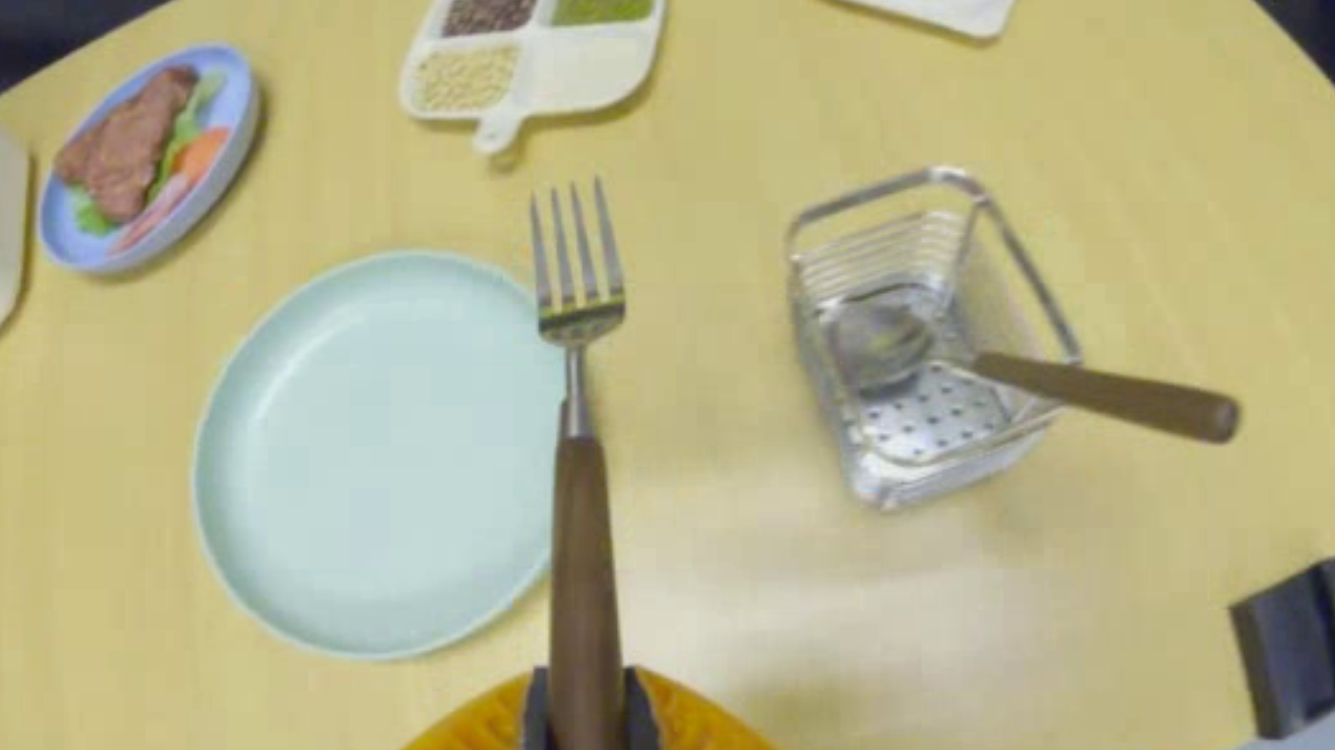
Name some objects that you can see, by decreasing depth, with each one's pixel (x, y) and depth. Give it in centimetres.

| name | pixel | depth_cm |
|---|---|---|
| blue oval plate | [210, 144] | 49.8 |
| steak | [116, 159] | 49.0 |
| light blue plate | [373, 460] | 36.1 |
| metal wire basket | [932, 243] | 29.8 |

